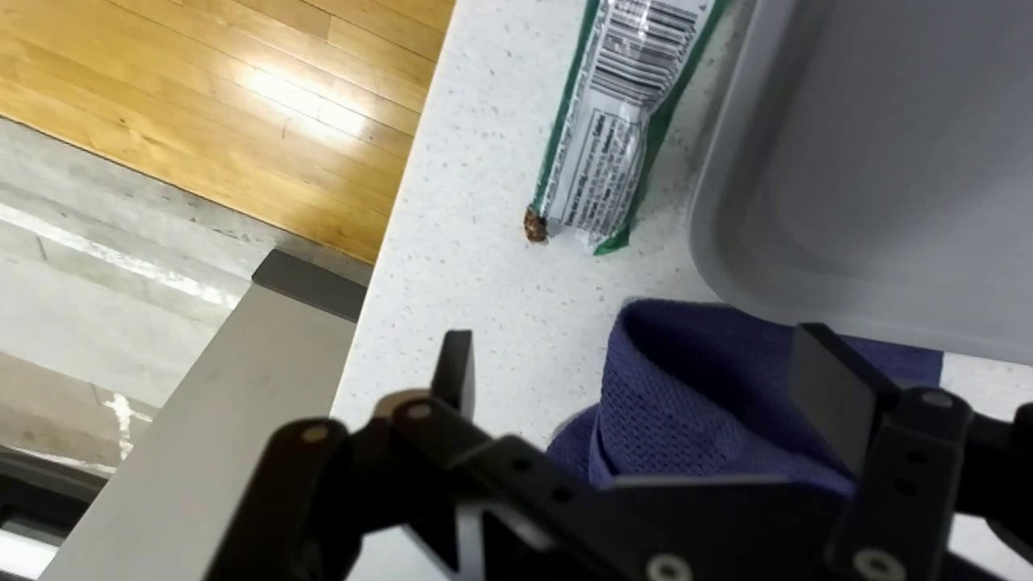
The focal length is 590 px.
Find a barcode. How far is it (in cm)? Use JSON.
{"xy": [650, 29], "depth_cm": 18.1}
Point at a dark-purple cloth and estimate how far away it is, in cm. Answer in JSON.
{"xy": [694, 416], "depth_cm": 26.7}
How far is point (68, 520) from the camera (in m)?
2.74
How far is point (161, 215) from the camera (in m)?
1.49
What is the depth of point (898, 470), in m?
0.09
